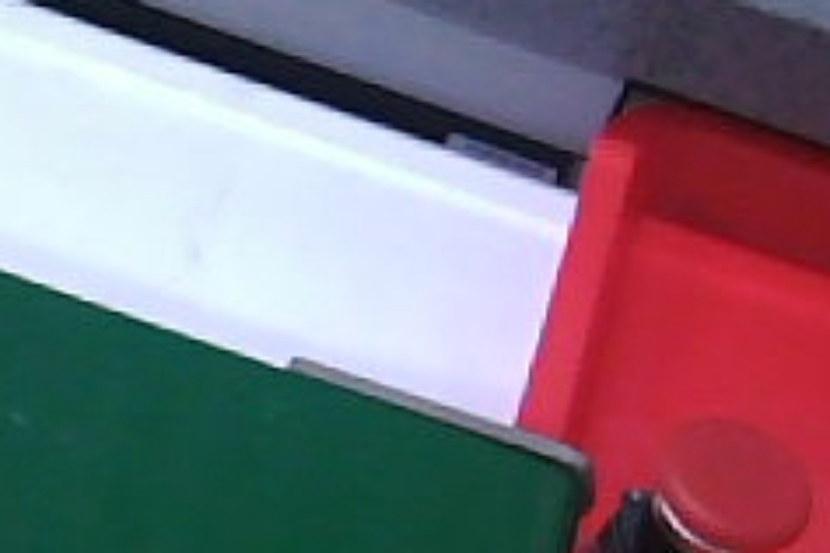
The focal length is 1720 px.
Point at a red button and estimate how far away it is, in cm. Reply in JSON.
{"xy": [730, 484], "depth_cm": 40.6}
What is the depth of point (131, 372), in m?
0.41
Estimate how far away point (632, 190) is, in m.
0.55
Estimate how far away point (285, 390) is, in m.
0.41
